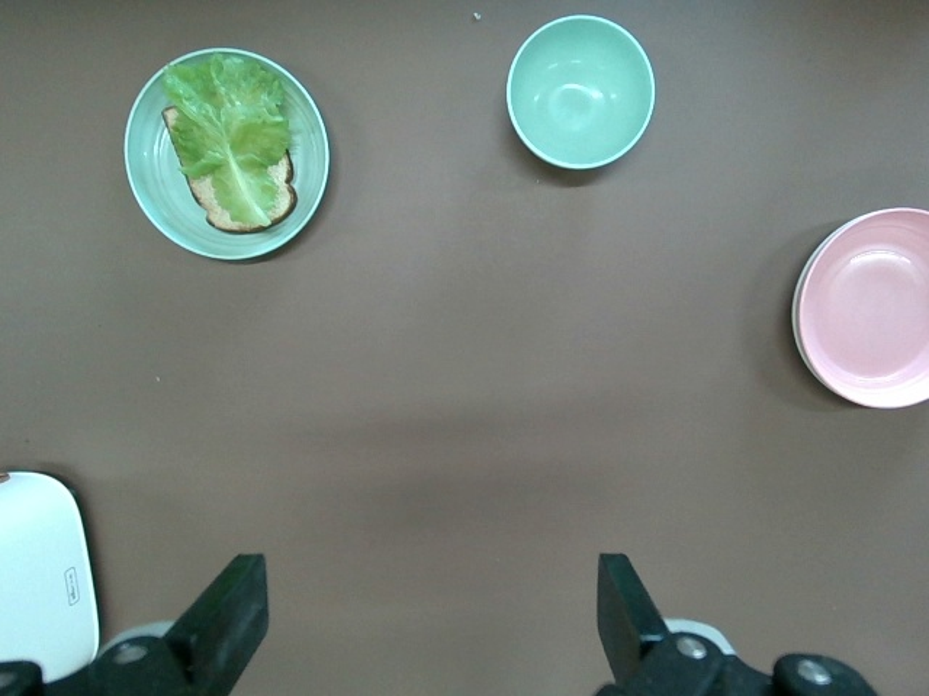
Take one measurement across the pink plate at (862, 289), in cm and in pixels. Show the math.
Actual size ≈ 18.3 cm
Edge pixels: (860, 218), (860, 403)
Size in the image = 403 − 218 = 185 px
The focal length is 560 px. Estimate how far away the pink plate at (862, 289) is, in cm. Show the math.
Distance from the camera = focal length × actual size / size in the image = 560 × 18.3 / 185 = 55.4 cm
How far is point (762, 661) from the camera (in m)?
0.62
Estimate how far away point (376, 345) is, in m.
0.58
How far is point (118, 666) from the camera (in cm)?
10.0
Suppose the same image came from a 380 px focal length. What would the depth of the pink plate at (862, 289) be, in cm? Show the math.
Distance from the camera = focal length × actual size / size in the image = 380 × 18.3 / 185 = 37.6 cm
